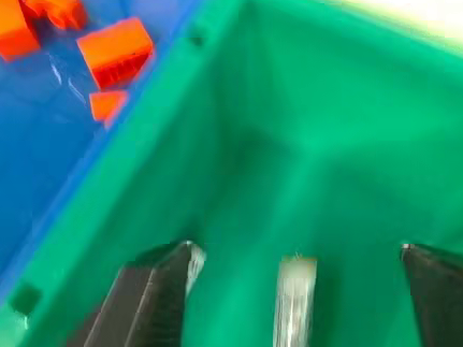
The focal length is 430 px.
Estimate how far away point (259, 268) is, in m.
0.179
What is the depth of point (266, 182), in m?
0.192
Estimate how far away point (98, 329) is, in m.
0.065
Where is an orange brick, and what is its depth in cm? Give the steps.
Position in the image: (115, 52)
Edge pixels: (88, 67), (150, 38)
Apparent size = √((150 - 88)² + (67 - 38)²) = 68 px
Actual size ≈ 3.4 cm
Depth = focal length × actual size / apparent size = 430 × 3.4 / 68 = 21.5 cm
